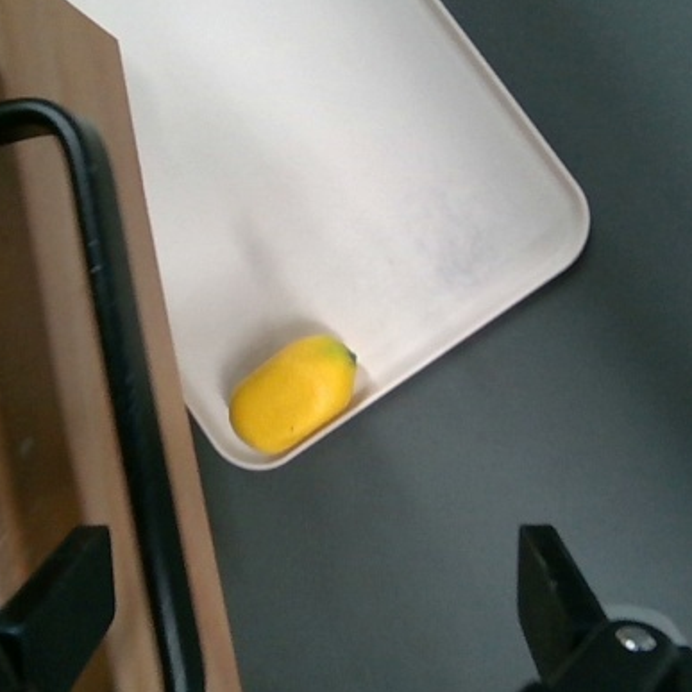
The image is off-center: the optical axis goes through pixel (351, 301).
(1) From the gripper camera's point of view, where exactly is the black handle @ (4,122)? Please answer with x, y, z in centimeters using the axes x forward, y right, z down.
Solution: (17.6, -8.9, -4.6)
